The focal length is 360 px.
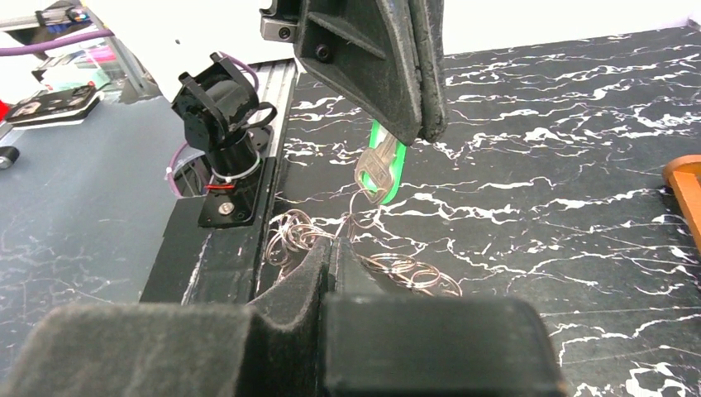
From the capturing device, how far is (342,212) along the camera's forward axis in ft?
1.395

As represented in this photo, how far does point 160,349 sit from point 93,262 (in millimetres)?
489

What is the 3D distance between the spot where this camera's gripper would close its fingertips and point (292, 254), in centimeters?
25.2

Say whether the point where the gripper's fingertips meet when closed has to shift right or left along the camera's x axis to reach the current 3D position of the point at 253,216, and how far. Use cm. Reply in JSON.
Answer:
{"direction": "left", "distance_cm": 11.0}

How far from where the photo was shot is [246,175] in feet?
1.552

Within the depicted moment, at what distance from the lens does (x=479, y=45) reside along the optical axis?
2.204 feet

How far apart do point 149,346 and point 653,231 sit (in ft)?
1.503

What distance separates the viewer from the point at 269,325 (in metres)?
0.042

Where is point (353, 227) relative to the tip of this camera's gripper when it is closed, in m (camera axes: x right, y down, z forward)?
(0.010, 0.011, 0.258)

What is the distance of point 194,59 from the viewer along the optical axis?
38.5cm

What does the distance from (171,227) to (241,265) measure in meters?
0.122

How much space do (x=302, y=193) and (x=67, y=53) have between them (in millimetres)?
761

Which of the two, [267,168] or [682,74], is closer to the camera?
[267,168]

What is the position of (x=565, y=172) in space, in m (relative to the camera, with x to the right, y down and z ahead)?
(0.256, -0.036, 0.425)

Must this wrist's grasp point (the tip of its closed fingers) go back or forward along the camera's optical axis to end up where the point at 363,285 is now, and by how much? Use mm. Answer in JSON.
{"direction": "back", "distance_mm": 59}

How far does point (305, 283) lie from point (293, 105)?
553 mm

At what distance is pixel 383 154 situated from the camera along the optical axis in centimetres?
16.4

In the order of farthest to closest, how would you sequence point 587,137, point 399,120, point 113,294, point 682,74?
point 682,74 → point 587,137 → point 113,294 → point 399,120

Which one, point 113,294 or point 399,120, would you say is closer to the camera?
point 399,120

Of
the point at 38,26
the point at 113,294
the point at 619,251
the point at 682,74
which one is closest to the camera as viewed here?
the point at 619,251

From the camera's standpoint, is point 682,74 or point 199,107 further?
point 682,74

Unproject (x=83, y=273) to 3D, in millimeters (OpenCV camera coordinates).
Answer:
(-311, 83, 413)

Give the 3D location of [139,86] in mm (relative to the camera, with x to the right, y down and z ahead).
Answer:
(-416, -227, 698)

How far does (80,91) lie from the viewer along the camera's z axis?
701 mm

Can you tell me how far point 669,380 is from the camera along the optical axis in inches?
10.59

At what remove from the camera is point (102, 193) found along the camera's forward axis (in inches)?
20.04

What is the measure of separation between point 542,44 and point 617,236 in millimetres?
435
